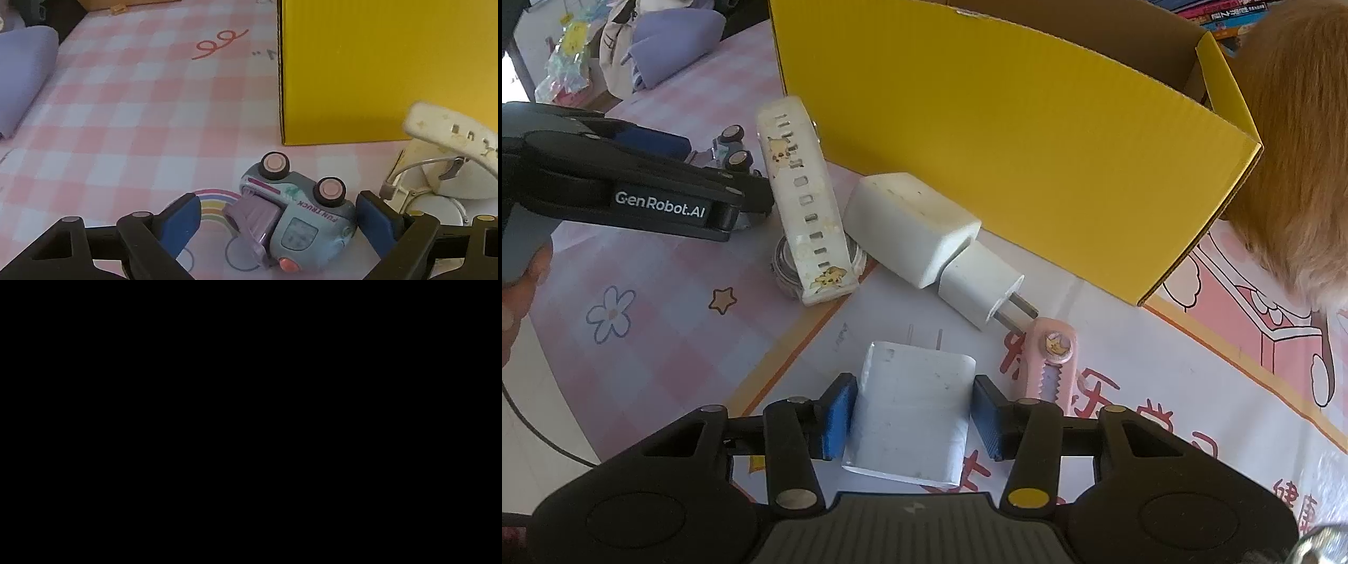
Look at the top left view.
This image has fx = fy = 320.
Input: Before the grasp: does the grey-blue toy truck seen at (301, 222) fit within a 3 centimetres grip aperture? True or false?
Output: False
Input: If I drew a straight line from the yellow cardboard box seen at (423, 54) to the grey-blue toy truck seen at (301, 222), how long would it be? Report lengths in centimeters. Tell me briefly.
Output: 10.2 centimetres
